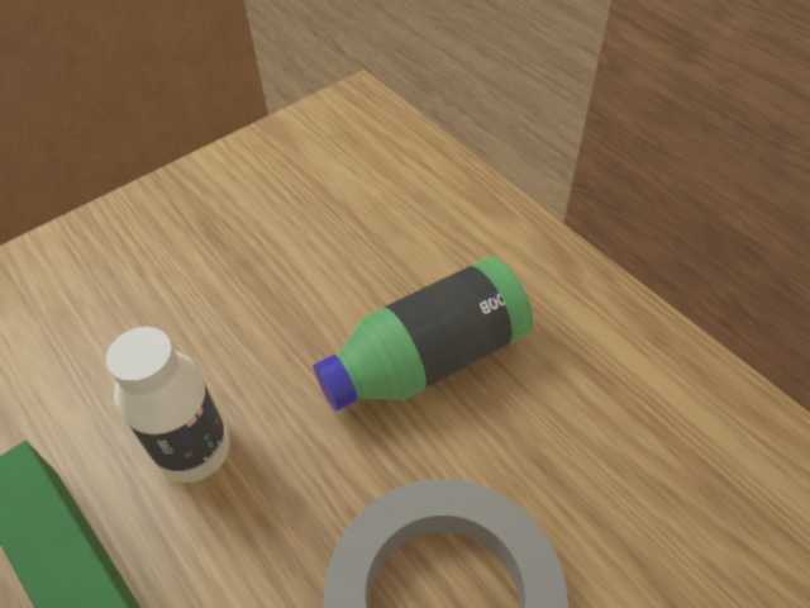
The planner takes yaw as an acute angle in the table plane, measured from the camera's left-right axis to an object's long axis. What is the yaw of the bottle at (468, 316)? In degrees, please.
31
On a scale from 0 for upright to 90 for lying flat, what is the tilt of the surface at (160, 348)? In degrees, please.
90
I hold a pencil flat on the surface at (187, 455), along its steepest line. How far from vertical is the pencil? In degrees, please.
0
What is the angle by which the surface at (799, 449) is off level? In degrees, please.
0
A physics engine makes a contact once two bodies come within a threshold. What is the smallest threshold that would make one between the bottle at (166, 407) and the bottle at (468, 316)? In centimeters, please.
5.8
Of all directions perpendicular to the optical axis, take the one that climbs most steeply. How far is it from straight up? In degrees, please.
53
